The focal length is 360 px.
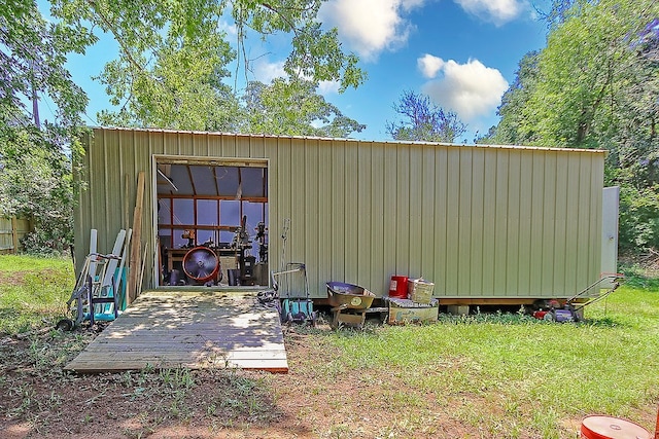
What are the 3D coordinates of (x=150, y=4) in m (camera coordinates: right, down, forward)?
(-2.40, -2.89, 4.78)

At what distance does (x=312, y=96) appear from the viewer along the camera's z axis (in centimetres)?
1341

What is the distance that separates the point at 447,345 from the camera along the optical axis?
4141 mm

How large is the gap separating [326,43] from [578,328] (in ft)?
19.1

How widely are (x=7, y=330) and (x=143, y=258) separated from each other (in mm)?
1632

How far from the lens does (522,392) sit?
2975mm

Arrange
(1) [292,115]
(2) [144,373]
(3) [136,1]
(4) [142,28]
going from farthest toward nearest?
(1) [292,115] > (4) [142,28] > (3) [136,1] > (2) [144,373]

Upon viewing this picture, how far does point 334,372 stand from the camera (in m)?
3.22

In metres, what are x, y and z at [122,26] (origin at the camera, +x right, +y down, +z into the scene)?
(-3.11, -2.90, 5.32)

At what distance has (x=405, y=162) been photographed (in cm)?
565

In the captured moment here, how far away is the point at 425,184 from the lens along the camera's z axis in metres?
5.71

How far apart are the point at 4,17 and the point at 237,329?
3.82 meters

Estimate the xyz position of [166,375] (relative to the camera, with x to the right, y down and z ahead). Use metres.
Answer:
(-1.25, 1.20, 2.73)

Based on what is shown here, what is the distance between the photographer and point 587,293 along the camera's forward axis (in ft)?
19.9

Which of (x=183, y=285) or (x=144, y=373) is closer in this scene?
(x=144, y=373)

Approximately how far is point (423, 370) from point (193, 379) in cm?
205

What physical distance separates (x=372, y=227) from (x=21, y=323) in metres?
4.79

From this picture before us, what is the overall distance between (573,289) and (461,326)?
98.9 inches

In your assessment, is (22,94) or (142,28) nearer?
(22,94)

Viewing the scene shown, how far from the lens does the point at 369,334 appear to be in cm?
459

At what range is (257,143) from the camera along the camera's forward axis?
5285 mm

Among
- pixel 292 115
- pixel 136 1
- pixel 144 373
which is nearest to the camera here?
pixel 144 373

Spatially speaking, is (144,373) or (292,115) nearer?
(144,373)
